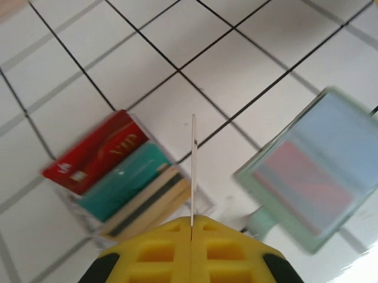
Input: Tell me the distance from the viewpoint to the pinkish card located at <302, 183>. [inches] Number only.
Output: 9.5
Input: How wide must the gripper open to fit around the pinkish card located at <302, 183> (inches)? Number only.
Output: 2.2
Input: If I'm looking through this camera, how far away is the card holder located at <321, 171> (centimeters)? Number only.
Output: 24.1
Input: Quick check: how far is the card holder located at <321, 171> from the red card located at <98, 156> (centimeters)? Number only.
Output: 22.6
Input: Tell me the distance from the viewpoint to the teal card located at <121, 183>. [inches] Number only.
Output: 8.5
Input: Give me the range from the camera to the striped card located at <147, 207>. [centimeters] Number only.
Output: 21.7
